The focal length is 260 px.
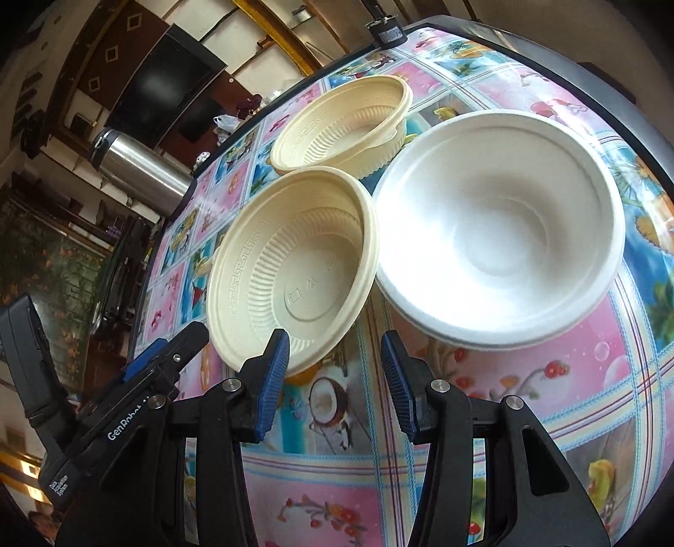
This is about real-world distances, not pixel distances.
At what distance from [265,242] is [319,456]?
17.2 cm

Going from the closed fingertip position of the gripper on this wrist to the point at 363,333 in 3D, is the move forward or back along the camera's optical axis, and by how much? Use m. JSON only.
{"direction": "forward", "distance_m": 0.029}

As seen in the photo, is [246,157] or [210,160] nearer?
[246,157]

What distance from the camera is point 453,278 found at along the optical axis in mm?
133

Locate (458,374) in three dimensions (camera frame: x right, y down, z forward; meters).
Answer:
(0.065, 0.052, 0.117)

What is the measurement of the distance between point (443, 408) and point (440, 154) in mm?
146

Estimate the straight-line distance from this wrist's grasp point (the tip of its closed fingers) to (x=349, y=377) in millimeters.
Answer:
35

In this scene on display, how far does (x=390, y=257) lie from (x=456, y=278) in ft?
0.143

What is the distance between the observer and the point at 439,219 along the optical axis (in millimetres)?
147

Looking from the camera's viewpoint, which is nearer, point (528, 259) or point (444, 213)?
point (528, 259)

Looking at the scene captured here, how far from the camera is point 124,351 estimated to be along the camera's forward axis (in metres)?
1.813

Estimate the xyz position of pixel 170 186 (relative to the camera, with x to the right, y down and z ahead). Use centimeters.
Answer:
(-38.2, -20.9, 49.6)

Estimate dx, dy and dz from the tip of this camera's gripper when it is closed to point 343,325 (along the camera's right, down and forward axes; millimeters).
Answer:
(3, -14, -14)

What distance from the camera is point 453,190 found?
0.484 ft

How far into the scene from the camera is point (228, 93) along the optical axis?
1.726 meters

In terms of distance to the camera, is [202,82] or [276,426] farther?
[202,82]

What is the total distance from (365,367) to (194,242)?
0.367m

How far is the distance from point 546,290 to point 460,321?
6.1 cm

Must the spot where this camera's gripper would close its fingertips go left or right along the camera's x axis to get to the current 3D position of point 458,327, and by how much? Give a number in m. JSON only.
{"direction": "right", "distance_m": 0.045}

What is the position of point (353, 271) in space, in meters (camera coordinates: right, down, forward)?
(0.013, -0.003, 0.178)

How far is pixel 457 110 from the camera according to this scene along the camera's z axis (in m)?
0.180

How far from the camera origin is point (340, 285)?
181 millimetres

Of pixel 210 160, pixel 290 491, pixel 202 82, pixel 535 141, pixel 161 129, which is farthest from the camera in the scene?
pixel 161 129

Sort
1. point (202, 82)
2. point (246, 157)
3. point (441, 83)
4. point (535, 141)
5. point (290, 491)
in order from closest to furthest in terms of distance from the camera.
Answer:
point (535, 141) < point (290, 491) < point (441, 83) < point (246, 157) < point (202, 82)

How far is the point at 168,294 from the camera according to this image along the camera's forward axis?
1.242ft

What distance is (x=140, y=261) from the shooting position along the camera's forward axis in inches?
61.78

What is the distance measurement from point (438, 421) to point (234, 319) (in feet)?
0.538
